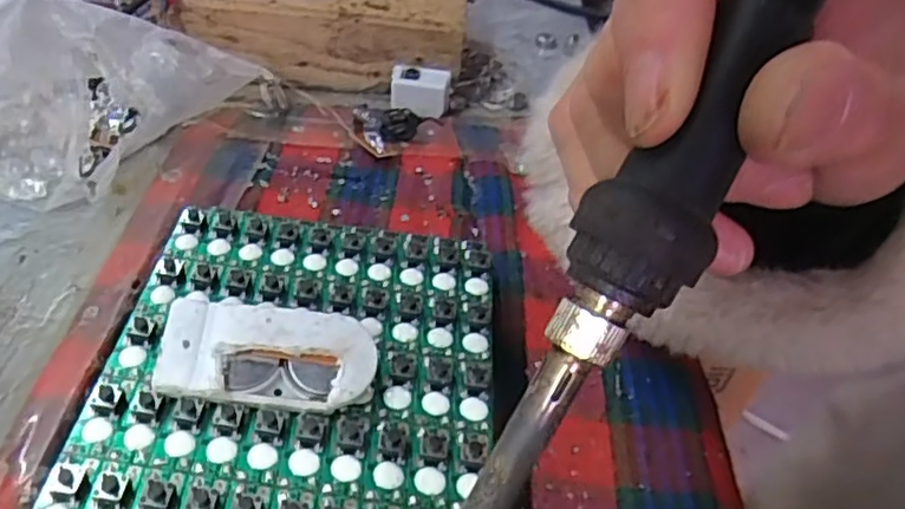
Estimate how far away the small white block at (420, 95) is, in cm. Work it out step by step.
Edges: (390, 91), (449, 91)
True span ≈ 2.7 cm
Span in the image = 449 - 390 = 59 px
Focal length ≈ 720 px
Depth = focal length × true span / span in the image = 720 × 2.7 / 59 = 32.9 cm
